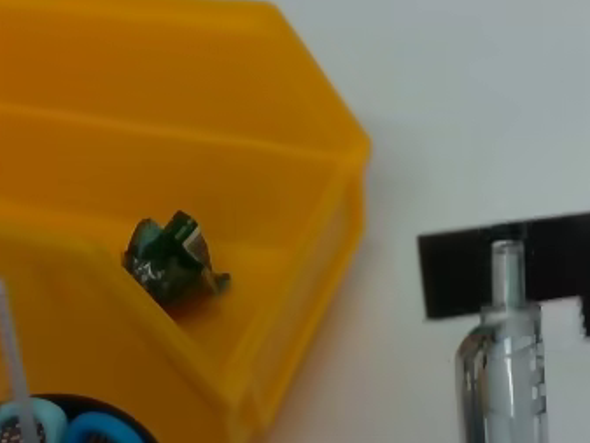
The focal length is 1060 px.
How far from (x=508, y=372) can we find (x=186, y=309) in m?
0.255

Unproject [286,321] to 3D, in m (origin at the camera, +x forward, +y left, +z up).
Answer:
(0.368, 0.003, -0.035)

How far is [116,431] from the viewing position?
0.273m

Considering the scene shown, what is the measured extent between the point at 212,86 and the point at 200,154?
0.117 ft

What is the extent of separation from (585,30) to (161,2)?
260mm

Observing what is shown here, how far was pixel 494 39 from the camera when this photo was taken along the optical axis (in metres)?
0.573

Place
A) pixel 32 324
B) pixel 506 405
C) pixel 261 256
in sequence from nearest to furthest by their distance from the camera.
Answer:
1. pixel 506 405
2. pixel 32 324
3. pixel 261 256

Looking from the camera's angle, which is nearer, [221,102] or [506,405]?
[506,405]

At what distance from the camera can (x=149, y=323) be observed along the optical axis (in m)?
0.312

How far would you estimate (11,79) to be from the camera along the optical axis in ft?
1.497

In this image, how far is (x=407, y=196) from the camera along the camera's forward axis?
0.487 metres

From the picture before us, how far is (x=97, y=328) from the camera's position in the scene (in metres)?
0.333

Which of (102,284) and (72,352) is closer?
(102,284)

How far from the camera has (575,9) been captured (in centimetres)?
58.6

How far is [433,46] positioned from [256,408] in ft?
0.961

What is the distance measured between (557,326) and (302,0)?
0.951 ft

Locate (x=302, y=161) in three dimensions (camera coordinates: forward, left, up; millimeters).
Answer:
(424, -3, 24)

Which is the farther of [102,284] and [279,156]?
[279,156]

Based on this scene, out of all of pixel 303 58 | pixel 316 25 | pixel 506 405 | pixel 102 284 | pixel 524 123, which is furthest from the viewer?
pixel 316 25

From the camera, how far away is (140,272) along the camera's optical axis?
0.424m

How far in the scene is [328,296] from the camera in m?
0.406

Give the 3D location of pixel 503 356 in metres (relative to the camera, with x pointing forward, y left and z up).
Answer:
(0.207, -0.040, -0.026)

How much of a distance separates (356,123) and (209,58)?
6.2 cm
